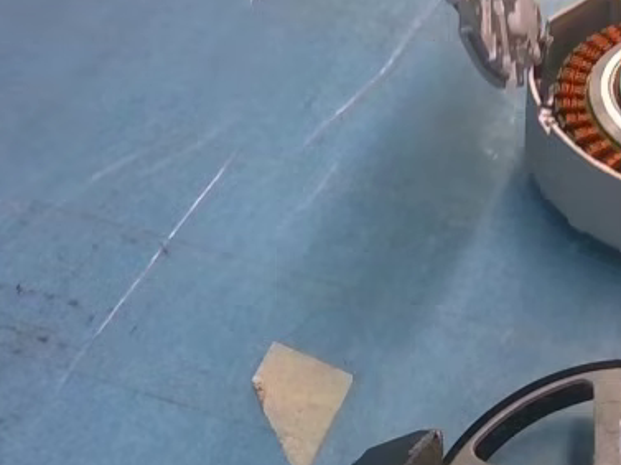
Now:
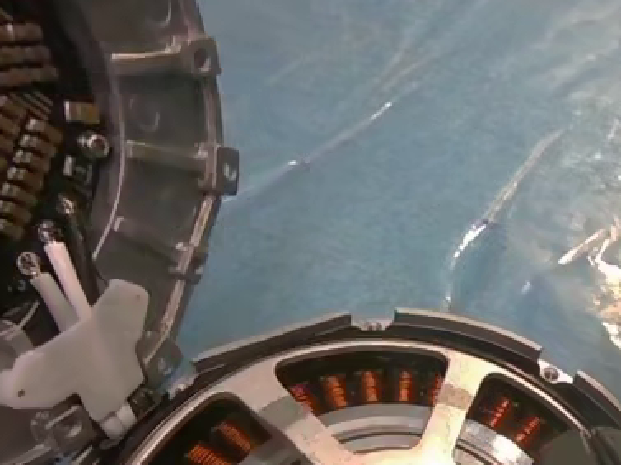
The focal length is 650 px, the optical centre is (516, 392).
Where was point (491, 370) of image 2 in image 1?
moved
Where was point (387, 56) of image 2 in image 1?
out of view
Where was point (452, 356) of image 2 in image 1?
moved
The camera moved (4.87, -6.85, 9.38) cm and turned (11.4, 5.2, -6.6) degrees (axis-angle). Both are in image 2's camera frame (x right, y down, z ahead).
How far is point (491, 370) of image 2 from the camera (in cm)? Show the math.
Match in image 1: it moved, so can't triangulate
Estimated depth ≈ 10.7 cm
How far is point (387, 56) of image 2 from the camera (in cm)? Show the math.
Match in image 1: out of view, so can't triangulate
Estimated depth ≈ 26.2 cm
